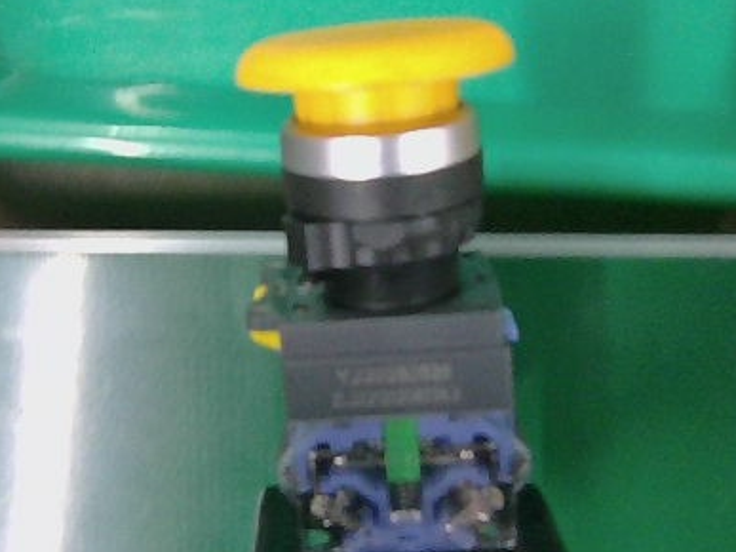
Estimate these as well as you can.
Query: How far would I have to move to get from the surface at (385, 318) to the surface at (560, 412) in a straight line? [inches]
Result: 2.5 in
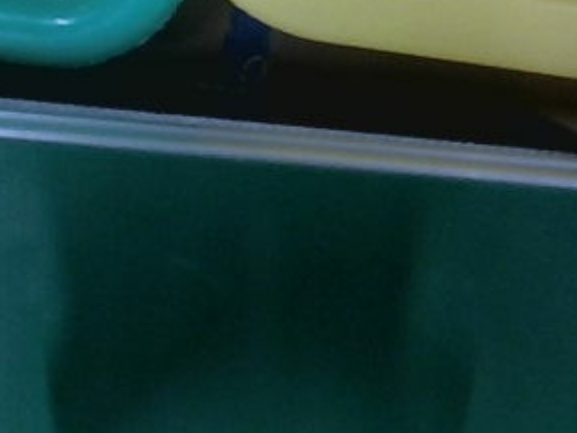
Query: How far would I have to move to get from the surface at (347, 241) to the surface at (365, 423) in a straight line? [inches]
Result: 1.3 in
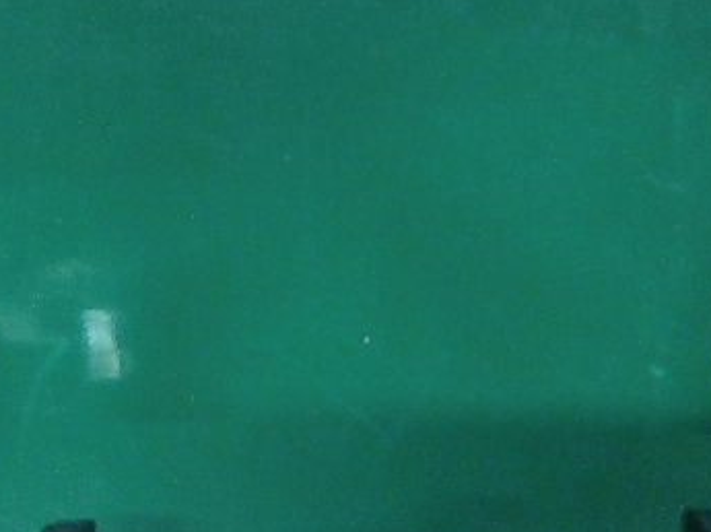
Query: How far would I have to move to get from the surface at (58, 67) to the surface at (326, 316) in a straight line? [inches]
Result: 2.2 in
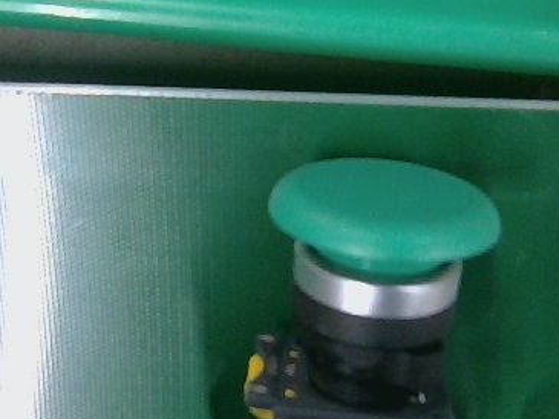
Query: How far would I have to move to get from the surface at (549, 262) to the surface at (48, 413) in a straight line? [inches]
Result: 4.3 in
